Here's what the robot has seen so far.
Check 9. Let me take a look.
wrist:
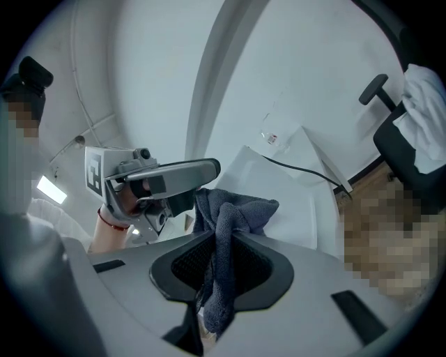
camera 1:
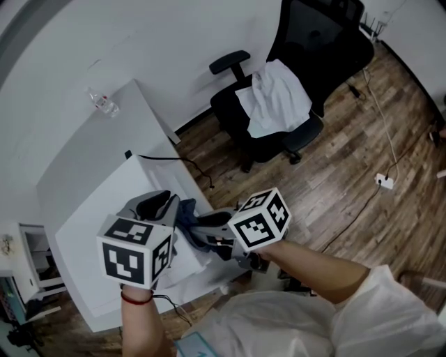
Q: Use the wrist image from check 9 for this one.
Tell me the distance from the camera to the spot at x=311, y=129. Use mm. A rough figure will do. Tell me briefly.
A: Close to 545 millimetres.
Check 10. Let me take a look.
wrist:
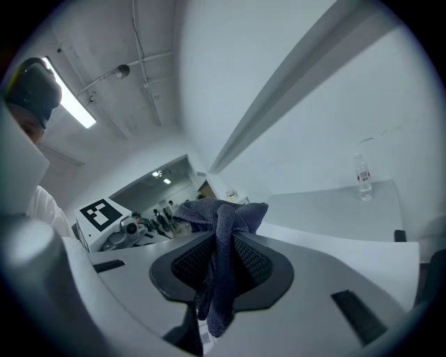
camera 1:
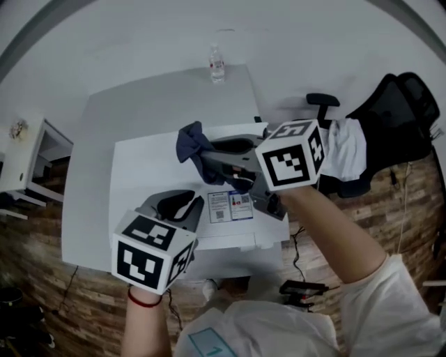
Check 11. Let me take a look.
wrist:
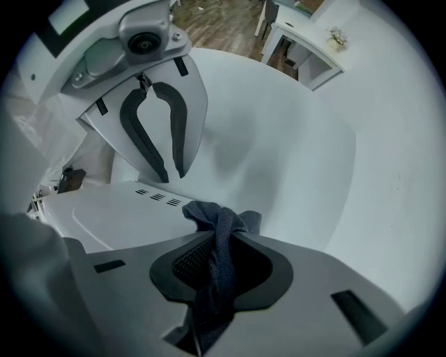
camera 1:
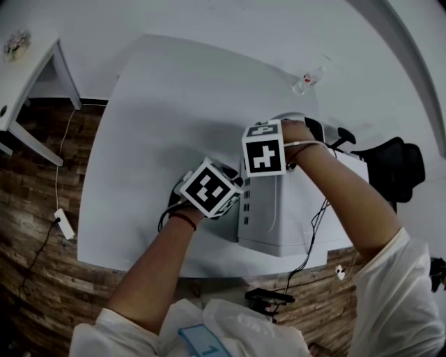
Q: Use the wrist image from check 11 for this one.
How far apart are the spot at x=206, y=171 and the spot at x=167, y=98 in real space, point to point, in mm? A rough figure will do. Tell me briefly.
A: ~215 millimetres
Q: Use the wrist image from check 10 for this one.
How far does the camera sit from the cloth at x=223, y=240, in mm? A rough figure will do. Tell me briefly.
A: Roughly 95 millimetres.
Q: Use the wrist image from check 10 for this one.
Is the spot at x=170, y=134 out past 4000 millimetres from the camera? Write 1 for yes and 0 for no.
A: 0
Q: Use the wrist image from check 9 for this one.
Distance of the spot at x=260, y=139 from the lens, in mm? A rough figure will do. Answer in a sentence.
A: The depth is 772 millimetres.
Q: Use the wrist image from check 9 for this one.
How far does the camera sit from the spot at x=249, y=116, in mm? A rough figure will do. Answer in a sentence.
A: Its depth is about 684 millimetres.
